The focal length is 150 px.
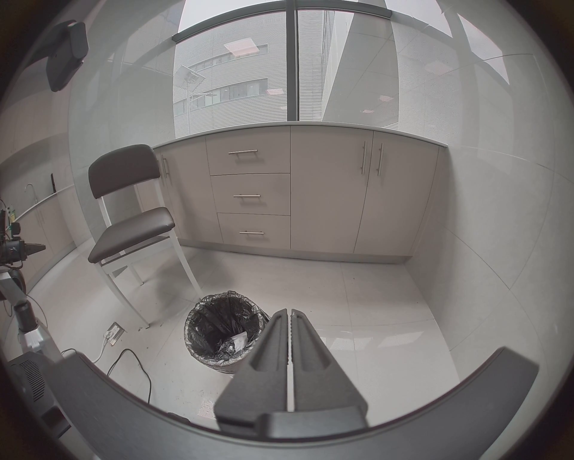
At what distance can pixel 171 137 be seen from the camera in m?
1.163

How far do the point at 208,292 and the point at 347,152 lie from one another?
3.282 ft

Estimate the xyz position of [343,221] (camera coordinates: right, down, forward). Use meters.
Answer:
(0.304, -0.047, 0.792)

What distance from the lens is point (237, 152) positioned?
2.232ft

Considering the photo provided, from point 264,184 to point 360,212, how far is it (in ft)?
1.679

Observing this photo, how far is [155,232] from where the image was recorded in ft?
1.520

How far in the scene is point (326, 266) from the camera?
3.158 feet

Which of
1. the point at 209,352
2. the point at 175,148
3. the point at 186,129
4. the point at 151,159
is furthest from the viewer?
the point at 186,129

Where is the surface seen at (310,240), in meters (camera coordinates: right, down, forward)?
(0.139, 0.058, 0.882)

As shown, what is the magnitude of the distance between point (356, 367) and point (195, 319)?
1.954 ft

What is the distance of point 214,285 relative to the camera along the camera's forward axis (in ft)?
2.680

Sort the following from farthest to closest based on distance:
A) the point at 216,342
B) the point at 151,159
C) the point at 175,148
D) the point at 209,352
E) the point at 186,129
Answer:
1. the point at 186,129
2. the point at 175,148
3. the point at 151,159
4. the point at 216,342
5. the point at 209,352

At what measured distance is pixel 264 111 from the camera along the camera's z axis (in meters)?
1.003

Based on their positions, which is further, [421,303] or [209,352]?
[421,303]

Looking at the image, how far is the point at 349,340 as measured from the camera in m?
0.533

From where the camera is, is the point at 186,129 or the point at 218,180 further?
the point at 186,129

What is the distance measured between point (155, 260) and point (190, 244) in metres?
0.312

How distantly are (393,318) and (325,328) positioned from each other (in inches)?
13.76

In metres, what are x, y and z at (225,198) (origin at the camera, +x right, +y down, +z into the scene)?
(-0.344, -0.181, 0.836)

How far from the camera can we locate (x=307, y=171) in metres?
0.704

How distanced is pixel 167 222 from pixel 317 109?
1160 mm

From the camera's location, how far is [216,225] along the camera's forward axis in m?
0.939
